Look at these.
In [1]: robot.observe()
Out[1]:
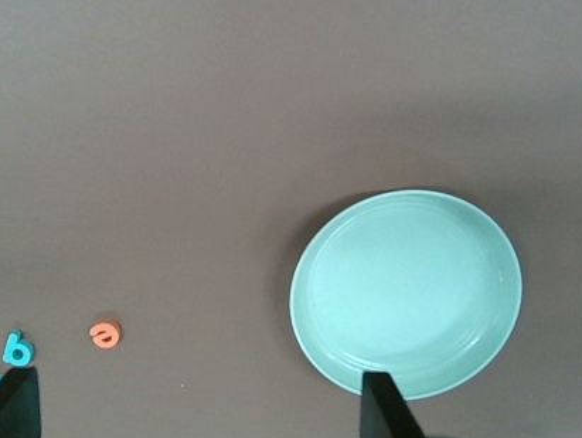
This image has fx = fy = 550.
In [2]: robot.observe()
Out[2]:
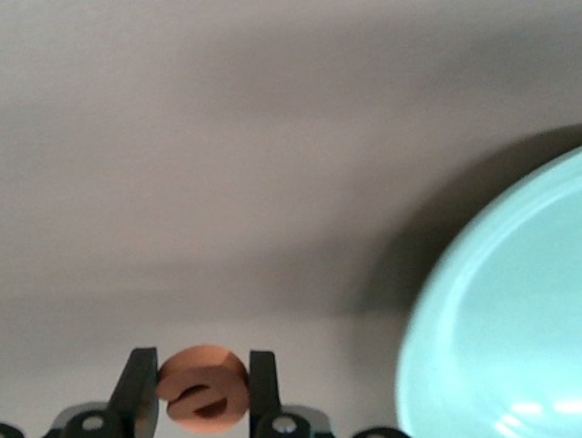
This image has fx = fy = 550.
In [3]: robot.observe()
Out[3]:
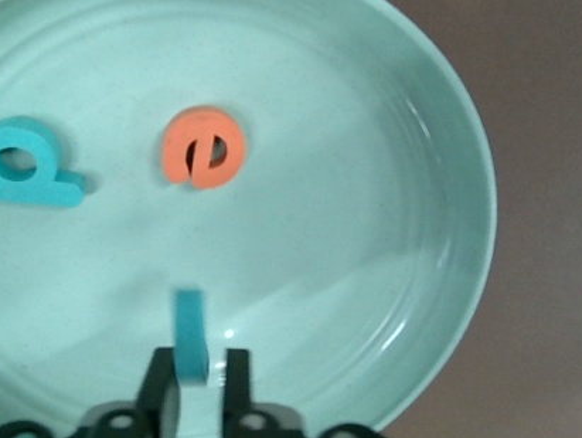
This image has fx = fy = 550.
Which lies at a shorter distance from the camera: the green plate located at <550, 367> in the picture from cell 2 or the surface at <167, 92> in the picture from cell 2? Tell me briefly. The surface at <167, 92> in the picture from cell 2 is closer.
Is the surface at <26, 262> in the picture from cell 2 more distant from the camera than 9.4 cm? yep
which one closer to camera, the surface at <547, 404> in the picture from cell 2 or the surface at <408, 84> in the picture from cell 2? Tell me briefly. The surface at <408, 84> in the picture from cell 2 is nearer the lens.
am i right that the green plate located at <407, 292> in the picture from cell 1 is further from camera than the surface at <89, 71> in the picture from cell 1 yep
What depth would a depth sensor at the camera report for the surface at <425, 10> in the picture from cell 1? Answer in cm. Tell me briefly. About 43.2 cm.
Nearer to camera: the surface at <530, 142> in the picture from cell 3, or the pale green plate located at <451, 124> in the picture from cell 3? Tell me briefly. Should be the pale green plate located at <451, 124> in the picture from cell 3.
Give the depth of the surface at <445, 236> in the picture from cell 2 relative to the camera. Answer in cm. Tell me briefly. The surface at <445, 236> in the picture from cell 2 sits about 22.4 cm away.
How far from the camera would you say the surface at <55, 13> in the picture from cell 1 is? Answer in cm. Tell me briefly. 40.8 cm from the camera.
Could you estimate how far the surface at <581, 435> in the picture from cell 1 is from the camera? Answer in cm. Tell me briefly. 57.4 cm from the camera.
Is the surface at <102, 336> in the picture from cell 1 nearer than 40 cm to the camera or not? nope
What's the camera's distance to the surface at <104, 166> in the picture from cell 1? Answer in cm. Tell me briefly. I'd estimate 45.1 cm.
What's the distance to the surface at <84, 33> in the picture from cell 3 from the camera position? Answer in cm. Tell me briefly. Its depth is about 14.5 cm.
